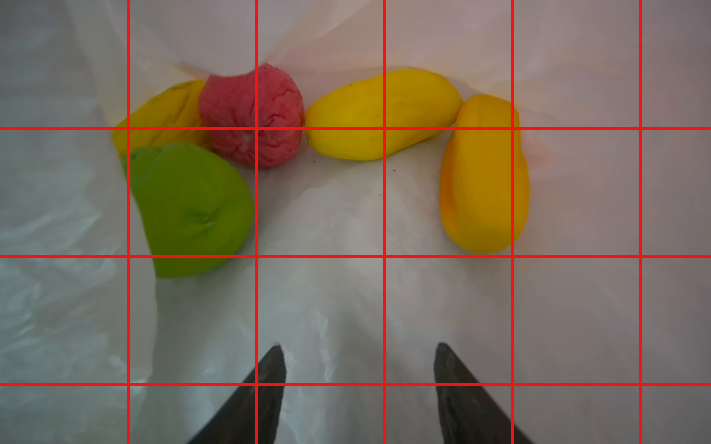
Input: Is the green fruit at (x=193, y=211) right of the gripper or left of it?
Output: Left.
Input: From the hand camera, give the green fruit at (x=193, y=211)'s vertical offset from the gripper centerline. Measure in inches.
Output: 1 inch up.
